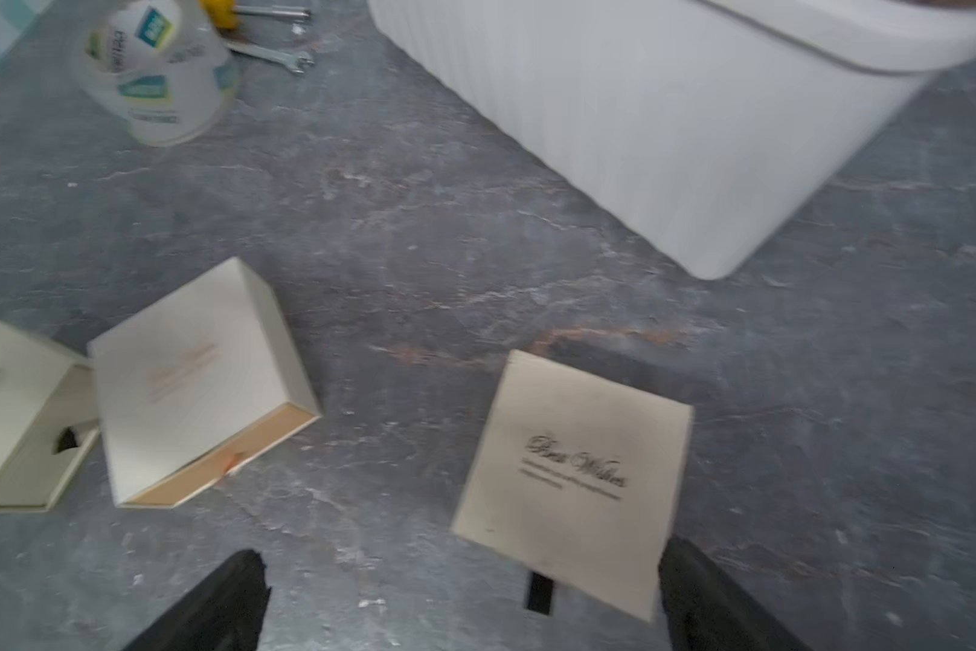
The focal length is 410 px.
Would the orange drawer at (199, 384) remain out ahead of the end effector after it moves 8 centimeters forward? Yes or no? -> yes
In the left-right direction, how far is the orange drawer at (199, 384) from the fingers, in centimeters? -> left: 13.3 centimeters
